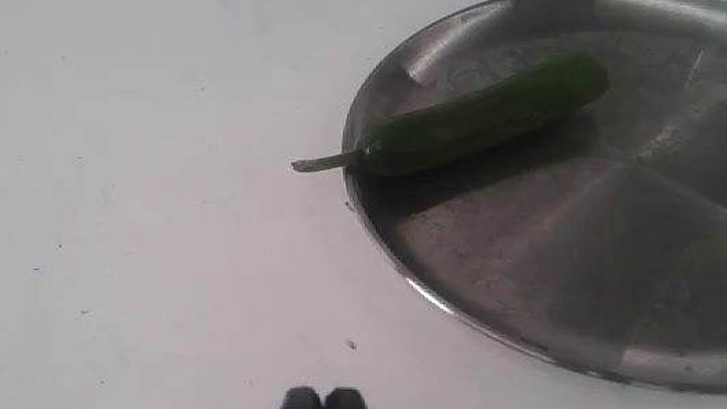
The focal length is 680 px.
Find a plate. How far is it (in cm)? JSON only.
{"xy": [594, 243], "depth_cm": 26.9}
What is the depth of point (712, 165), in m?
0.290
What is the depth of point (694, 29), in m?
0.350
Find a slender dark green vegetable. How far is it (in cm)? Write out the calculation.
Location: (422, 139)
Opposite edges: (345, 166), (605, 72)
Size in the image = sqrt((605 - 345)**2 + (166 - 72)**2) = 276 px
Physical size ~ 12.5 cm
Depth = focal length * physical size / size in the image = 680 * 12.5 / 276 = 30.8 cm
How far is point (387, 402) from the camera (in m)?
0.230
